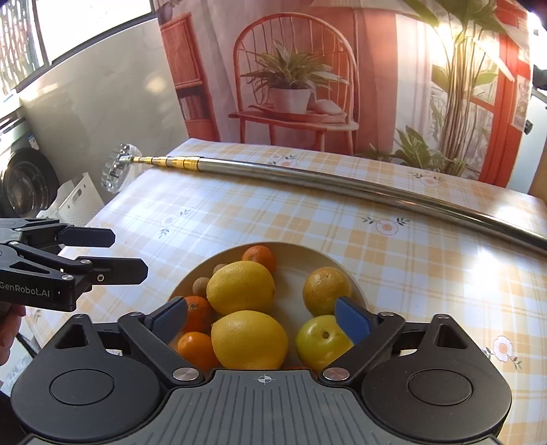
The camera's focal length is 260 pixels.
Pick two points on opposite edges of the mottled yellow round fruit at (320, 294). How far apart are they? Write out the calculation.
Real span ≈ 4.7 cm
Edge pixels: (307, 309), (343, 271)
Apparent span = √((343 - 307)² + (309 - 271)²) = 52 px
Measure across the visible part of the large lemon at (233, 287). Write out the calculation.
Real span ≈ 6.3 cm
Edge pixels: (206, 291), (274, 283)
Apparent span = √((274 - 206)² + (291 - 283)²) = 68 px
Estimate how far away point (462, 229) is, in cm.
28.1
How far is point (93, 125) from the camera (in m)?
1.049
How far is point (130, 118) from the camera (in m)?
1.097
